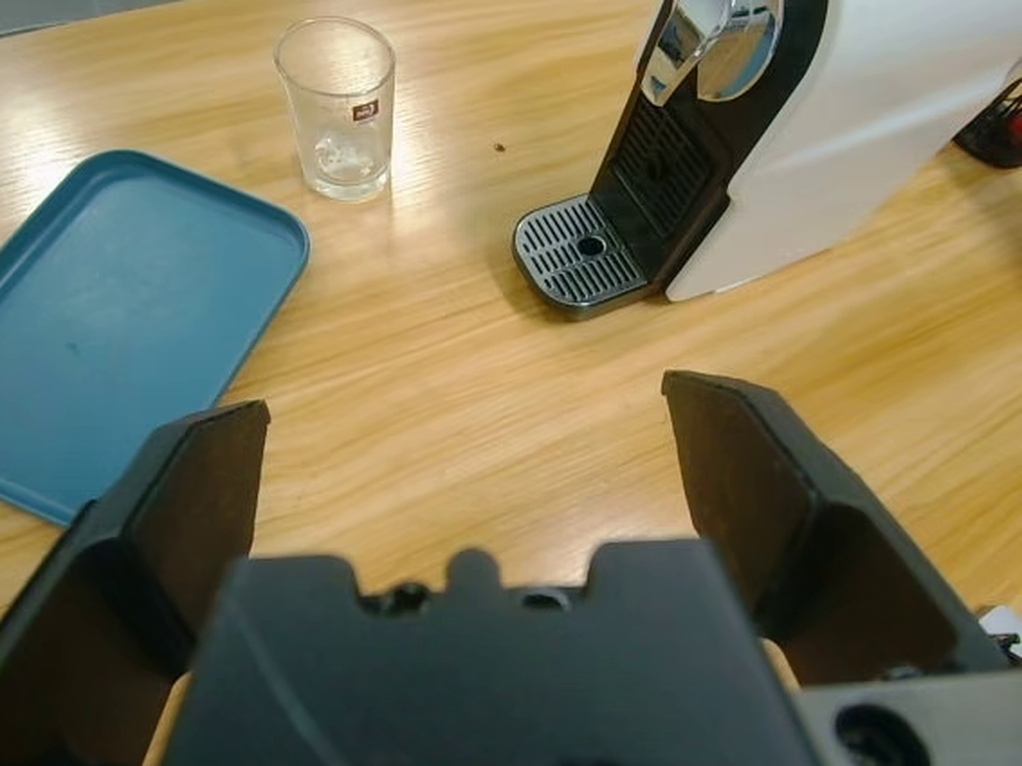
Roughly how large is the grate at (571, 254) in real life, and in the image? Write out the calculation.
True size ~ 8.2 cm
Opposite edges: (538, 209), (605, 301)
Apparent size = sqrt((605 - 538)**2 + (301 - 209)**2) = 114 px
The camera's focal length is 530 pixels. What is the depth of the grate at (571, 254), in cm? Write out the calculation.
Depth = focal length * true size / apparent size = 530 * 8.2 / 114 = 38.1 cm
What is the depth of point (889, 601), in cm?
6.6
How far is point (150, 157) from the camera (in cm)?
36.8
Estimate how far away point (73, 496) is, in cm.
29.5
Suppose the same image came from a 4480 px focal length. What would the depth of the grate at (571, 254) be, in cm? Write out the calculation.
Depth = focal length * true size / apparent size = 4480 * 8.2 / 114 = 322.2 cm
